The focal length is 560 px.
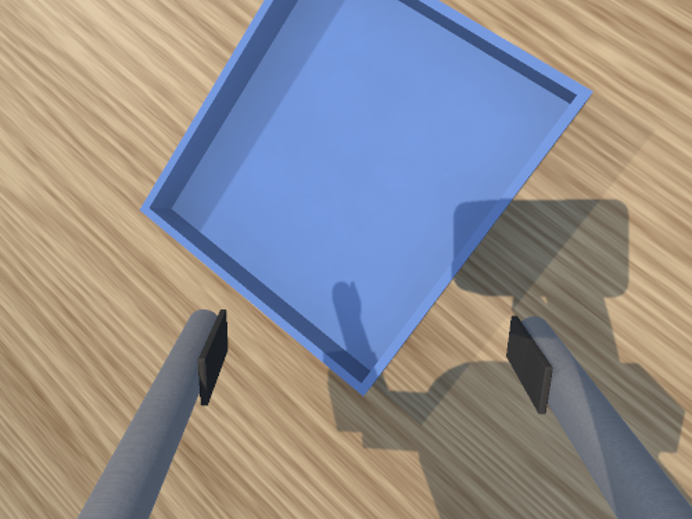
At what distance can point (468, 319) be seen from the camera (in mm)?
445

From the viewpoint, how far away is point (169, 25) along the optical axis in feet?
1.639

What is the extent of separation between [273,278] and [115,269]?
0.168m

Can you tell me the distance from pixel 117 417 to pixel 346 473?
234 millimetres

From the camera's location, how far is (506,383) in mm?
441

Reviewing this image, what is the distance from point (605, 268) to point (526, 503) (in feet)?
0.622

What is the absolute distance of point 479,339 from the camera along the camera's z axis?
44.4 centimetres

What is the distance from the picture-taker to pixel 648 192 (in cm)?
40.4

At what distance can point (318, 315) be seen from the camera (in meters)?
0.476

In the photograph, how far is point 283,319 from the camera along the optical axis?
448mm

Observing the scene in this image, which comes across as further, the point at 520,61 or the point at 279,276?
the point at 279,276

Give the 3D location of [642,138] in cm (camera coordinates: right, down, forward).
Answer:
(21.2, -8.7, 40.3)

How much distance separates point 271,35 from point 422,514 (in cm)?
41.7

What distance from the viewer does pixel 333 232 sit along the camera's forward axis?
0.467m

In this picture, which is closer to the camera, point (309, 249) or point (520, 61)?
point (520, 61)

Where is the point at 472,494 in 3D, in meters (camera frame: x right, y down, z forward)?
(0.099, 0.186, 0.454)
